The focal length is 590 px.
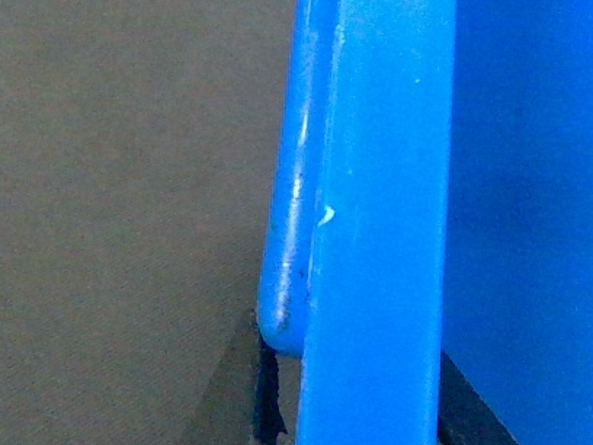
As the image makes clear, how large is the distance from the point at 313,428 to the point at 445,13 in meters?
0.05

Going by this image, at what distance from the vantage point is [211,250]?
343 mm

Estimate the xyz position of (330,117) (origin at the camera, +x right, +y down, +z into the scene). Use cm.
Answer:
(0.4, -1.3, 7.0)

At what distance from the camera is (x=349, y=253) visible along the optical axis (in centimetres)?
6.6

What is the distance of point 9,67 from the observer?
41.0 centimetres

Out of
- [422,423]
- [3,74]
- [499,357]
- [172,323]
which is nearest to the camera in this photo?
[422,423]

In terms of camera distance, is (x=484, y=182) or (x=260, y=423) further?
(x=484, y=182)

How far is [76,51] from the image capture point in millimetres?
424

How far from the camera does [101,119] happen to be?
1.276ft

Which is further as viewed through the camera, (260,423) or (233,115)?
(233,115)

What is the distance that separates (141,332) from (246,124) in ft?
0.52

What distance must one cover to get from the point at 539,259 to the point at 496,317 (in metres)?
0.03

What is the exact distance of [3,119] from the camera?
0.38 meters

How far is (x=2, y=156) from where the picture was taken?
1.200 ft

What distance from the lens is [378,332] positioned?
65mm

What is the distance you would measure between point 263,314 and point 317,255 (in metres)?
0.01

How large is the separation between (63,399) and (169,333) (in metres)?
0.06

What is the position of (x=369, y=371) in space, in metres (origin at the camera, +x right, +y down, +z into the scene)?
(0.008, 0.016, 0.064)

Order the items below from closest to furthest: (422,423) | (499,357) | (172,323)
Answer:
(422,423), (499,357), (172,323)

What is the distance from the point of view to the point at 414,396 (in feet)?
0.21

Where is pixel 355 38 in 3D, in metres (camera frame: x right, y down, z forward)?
(0.007, -0.023, 0.071)

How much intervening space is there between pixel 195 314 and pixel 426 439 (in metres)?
0.27

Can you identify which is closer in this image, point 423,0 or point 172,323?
point 423,0
